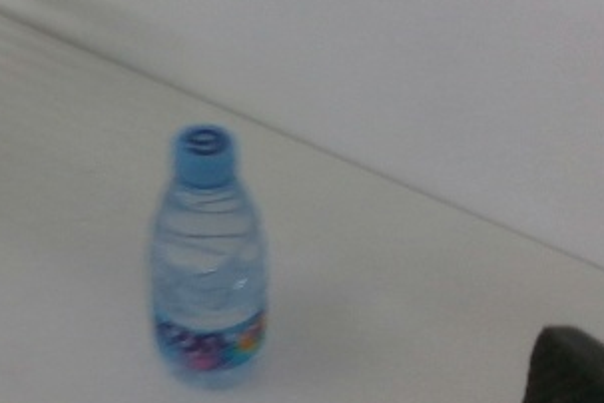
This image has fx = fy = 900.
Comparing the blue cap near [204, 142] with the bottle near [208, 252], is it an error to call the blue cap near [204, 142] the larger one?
Yes.

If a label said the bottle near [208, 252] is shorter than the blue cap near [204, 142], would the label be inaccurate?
Yes.

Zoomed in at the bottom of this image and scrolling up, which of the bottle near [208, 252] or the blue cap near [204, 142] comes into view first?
The bottle.

